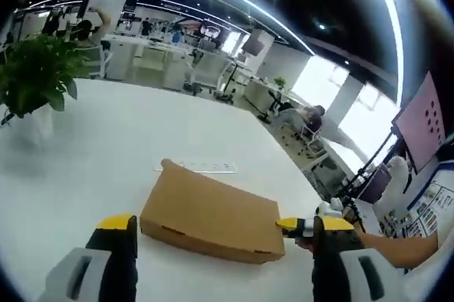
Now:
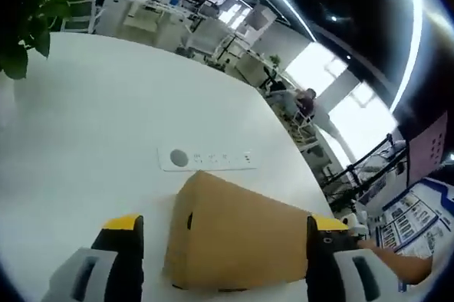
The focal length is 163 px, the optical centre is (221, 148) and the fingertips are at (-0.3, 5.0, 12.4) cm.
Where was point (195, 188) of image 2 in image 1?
[163, 179]
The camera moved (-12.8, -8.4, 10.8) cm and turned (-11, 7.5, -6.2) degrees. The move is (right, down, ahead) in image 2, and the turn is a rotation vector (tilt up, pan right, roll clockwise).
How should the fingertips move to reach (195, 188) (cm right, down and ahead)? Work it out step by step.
Same point in image 1: (163, 179)
Lens distortion: small
Corrected for the turn = (163, 179) rotated by (11, -7.5, 6.2) degrees = (137, 140)
Disparity in x = 137 - 195 = -58 px
Pixels from centre = 137 - 221 = -84 px
Depth = (focal length * move right - pixels from centre * move ahead) / disparity = (163 * (-12.8) - (-84) * 10.8) / (-58) = (-2086.4 - (-907.2)) / (-58) = -1179.2 / (-58) = 20.3 cm
Right of the camera ~ -3.4 cm
Down from the camera ~ 5.2 cm
Offset = (right, down, depth) - fingertips = (-3.4, 5.2, 20.3) - (-0.3, 5.0, 12.4) = (-3.1, 0.2, 7.9) cm
Between the fingers? no
